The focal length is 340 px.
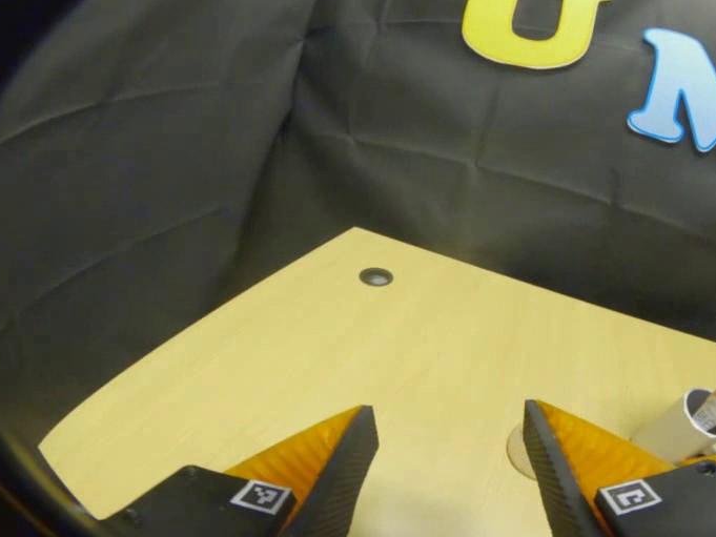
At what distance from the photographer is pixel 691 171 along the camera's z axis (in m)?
0.441

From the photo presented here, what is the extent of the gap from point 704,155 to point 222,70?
50.58 inches

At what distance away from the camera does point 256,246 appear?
113.2cm

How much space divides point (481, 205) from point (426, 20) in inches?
24.97

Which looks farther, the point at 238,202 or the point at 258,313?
the point at 238,202

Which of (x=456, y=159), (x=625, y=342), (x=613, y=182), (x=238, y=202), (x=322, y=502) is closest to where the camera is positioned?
(x=322, y=502)

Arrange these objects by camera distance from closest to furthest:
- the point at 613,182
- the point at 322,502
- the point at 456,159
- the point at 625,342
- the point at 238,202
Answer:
the point at 322,502 → the point at 625,342 → the point at 613,182 → the point at 456,159 → the point at 238,202

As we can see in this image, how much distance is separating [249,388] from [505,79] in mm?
868

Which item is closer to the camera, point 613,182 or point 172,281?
point 613,182

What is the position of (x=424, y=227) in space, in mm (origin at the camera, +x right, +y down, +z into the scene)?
(171, -122, 856)

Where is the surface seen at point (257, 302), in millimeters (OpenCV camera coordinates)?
(-163, 59, 513)

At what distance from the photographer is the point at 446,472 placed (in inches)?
10.52

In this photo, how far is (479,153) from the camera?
72.3 centimetres

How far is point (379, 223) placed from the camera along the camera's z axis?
3.038 feet

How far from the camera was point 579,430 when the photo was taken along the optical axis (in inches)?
3.65

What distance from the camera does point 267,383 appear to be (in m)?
0.372

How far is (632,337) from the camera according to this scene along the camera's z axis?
1.510 feet

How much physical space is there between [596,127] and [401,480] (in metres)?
0.836

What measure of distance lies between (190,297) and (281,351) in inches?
26.95

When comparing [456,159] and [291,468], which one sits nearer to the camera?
[291,468]

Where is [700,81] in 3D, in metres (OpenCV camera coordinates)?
(0.751, -0.530, 0.336)

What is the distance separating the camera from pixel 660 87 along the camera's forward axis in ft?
1.377

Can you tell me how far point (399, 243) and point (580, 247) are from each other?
0.437 meters
